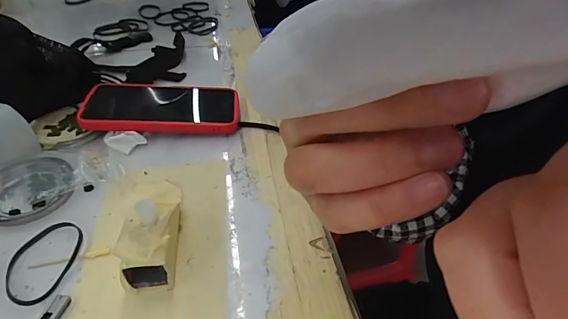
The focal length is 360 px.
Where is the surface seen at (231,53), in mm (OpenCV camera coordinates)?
(-81, -165, 567)

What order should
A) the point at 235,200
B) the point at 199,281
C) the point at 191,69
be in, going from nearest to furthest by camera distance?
the point at 199,281 < the point at 235,200 < the point at 191,69

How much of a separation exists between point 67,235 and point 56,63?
24.4cm

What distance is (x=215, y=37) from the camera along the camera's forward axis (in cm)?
62.3

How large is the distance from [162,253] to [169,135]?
178mm

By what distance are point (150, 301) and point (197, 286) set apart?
0.109ft

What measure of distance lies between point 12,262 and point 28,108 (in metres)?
0.259

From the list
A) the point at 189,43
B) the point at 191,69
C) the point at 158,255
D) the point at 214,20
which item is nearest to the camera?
the point at 158,255

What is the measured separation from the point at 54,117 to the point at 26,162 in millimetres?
87

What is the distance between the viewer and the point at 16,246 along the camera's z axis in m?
0.292

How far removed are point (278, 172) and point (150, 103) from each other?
27.1cm

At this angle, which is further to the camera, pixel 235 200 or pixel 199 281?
pixel 235 200

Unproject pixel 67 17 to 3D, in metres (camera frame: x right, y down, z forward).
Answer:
(-0.475, -0.311, 0.800)

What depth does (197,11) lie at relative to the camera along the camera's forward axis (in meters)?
0.691

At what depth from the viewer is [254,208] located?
33.1 cm

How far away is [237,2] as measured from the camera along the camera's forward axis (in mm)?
742

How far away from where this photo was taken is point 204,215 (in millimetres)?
322

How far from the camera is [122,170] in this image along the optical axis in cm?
34.9

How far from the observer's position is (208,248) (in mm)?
298

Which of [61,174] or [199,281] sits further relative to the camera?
[61,174]

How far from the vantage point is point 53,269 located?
0.278 metres

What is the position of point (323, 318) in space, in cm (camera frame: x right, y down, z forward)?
(2.8, 11.1, 25.3)

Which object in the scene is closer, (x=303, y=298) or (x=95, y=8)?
(x=303, y=298)
